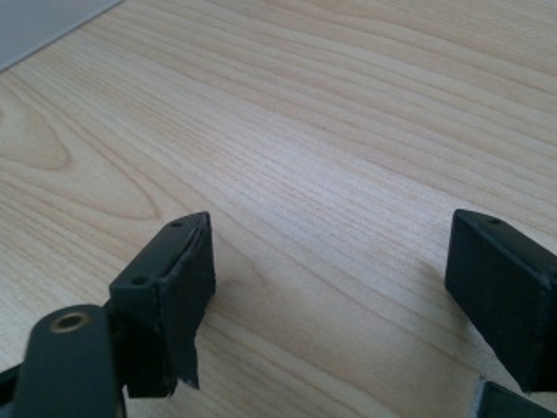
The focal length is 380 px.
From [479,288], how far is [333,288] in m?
0.041

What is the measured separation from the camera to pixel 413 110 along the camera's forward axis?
14.1 cm

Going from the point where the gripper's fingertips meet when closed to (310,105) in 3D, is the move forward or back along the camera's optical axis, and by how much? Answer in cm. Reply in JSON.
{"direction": "forward", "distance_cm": 3.2}

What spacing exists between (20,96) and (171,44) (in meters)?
0.062

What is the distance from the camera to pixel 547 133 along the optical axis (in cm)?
13.3

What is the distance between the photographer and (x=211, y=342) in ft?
0.336

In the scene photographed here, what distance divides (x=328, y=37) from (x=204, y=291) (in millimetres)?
128

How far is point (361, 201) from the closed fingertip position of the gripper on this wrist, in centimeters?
1.8

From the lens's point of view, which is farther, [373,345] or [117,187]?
[117,187]

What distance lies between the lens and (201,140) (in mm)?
138

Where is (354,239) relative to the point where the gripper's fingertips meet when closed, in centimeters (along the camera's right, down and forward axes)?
(0.8, 0.3, 0.4)

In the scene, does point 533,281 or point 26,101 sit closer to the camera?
point 533,281

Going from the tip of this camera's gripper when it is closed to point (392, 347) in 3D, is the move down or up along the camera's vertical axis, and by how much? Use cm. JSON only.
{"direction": "down", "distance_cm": 3.1}

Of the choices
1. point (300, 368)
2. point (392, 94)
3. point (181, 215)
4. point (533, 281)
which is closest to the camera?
point (533, 281)

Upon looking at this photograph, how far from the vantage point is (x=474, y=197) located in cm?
12.1

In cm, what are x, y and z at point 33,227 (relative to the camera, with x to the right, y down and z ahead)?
(-7.6, 0.6, 12.3)

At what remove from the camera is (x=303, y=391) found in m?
0.095

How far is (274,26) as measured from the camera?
0.554ft

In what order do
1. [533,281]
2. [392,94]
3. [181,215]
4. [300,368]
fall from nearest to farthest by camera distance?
1. [533,281]
2. [300,368]
3. [181,215]
4. [392,94]

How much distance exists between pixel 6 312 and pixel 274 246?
7.6 cm

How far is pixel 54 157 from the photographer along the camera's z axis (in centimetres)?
13.7

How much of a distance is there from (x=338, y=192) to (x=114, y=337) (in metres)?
0.081

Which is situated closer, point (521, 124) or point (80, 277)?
point (80, 277)

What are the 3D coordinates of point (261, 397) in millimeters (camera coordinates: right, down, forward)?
(-4, 47, 95)

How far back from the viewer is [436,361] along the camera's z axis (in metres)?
0.097

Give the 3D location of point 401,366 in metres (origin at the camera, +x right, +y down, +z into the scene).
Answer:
(0.032, 0.041, 0.097)
